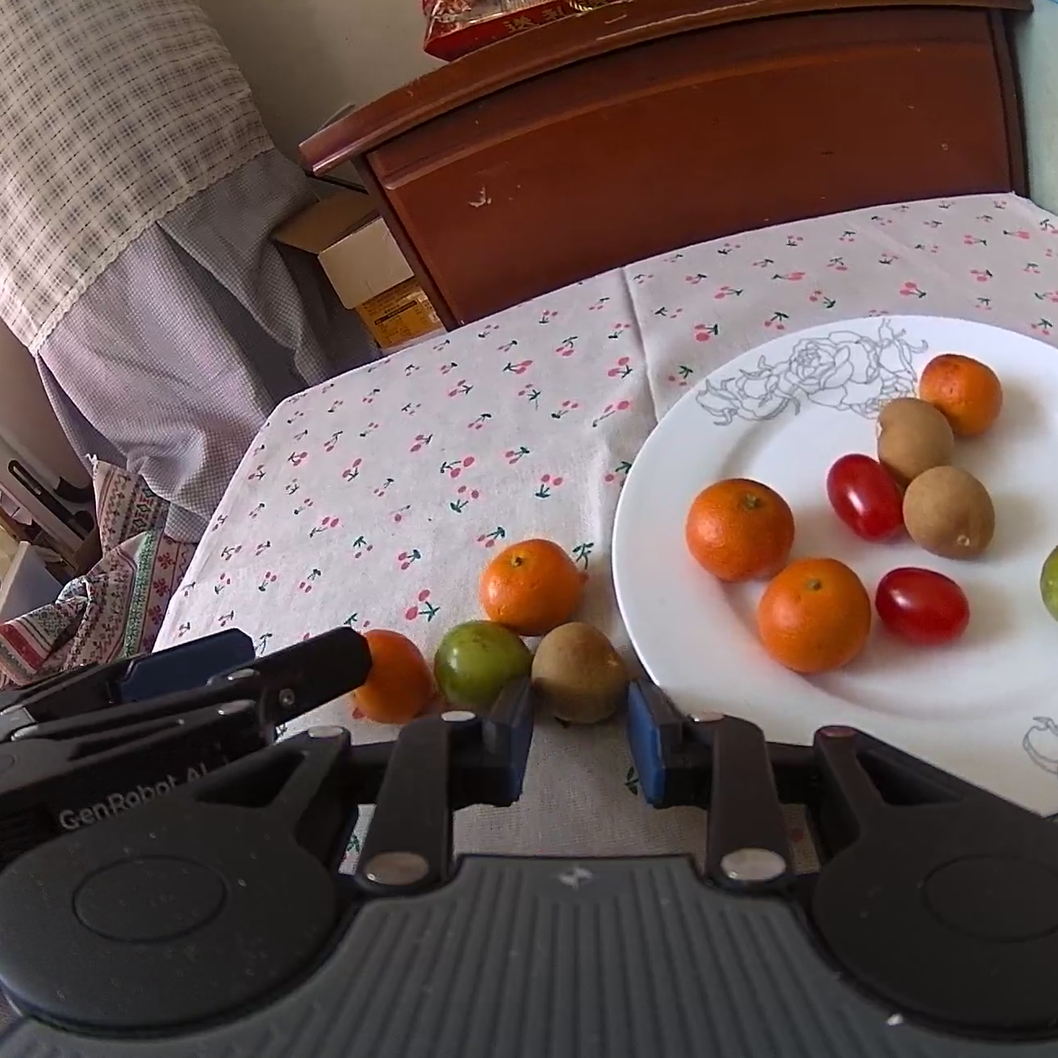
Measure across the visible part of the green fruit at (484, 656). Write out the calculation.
Physical span ≈ 2.9 cm
Edge pixels: (439, 693), (515, 633)
Span in the image = sqrt((515 - 439)^2 + (693 - 633)^2) = 97 px
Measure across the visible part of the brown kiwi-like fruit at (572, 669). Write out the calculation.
Physical span ≈ 2.7 cm
Edge pixels: (545, 636), (611, 717)
Span in the image = sqrt((611 - 545)^2 + (717 - 636)^2) = 104 px
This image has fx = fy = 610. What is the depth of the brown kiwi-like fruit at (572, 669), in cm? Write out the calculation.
Distance = focal length * physical span / span in the image = 610 * 2.7 / 104 = 15.8 cm
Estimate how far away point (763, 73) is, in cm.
26.5
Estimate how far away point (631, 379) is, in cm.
26.8
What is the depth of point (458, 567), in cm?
23.7
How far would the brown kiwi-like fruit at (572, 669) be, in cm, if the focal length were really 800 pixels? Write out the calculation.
Distance = focal length * physical span / span in the image = 800 * 2.7 / 104 = 20.8 cm
